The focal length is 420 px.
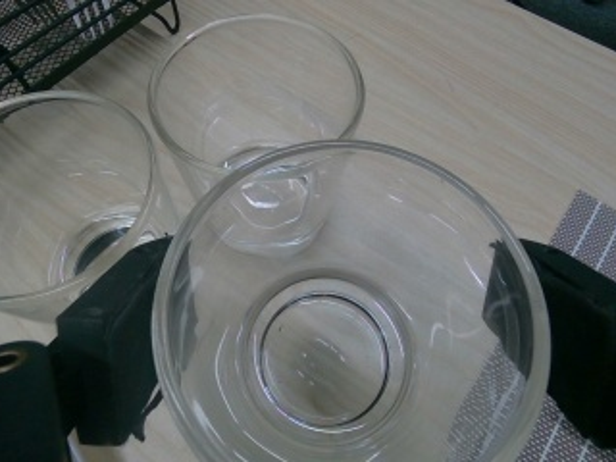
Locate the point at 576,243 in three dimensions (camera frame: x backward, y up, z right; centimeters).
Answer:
(-21.6, -0.6, 13.8)

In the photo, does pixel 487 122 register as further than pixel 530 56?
No

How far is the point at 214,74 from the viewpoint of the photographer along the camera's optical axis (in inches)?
6.72

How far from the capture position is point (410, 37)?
10.90 inches

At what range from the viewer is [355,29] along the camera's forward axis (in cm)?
27.8

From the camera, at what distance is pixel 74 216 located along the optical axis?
21.1cm

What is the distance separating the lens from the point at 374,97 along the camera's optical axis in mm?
253

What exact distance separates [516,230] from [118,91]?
9.39 inches

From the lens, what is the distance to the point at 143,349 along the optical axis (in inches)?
2.86

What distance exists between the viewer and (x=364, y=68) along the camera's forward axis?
0.26 meters

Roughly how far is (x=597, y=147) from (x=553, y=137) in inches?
1.01

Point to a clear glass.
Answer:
[395, 239]

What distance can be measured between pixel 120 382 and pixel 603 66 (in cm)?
33.2

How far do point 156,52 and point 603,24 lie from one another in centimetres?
144.9

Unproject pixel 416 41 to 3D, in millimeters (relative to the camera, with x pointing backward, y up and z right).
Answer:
(-275, 125, 72)

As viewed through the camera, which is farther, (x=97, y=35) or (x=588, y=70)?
(x=588, y=70)

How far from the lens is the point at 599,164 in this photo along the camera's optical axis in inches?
9.41

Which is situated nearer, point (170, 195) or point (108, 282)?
point (108, 282)
